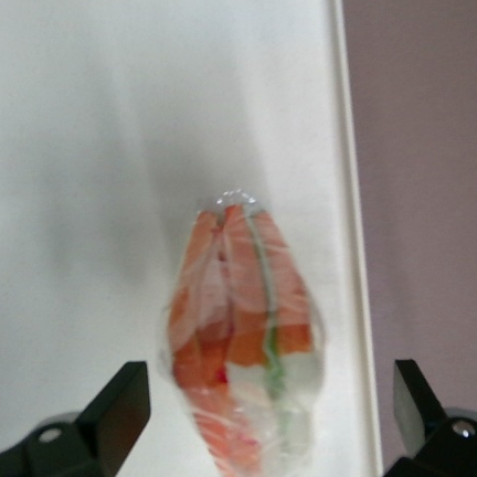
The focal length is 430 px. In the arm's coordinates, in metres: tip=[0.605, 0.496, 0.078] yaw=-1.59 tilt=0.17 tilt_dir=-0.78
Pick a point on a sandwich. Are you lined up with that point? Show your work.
Sandwich: at (240, 340)
Spot straight below the gripper: (275, 365)
Error right in the image: about -0.012 m
Error up in the image: about 0.009 m
Image right, in the arm's axes = (cos(yaw), sin(yaw)) = (cos(-1.59), sin(-1.59)) = (-0.019, -1.000)
Image up, in the arm's axes = (-sin(yaw), cos(yaw)) = (1.000, -0.019)
Move = error right * image right + error up * image up = -0.012 * (-0.019, -1.000) + 0.009 * (1.000, -0.019) = (0.009, 0.012) m
Target = tip + move = (0.605, 0.496) + (0.009, 0.012) = (0.614, 0.508) m
Distance to move = sqrt(0.009^2 + 0.012^2) = 0.015 m
Lined up (within 0.02 m)? 0.015 < 0.02, so yes
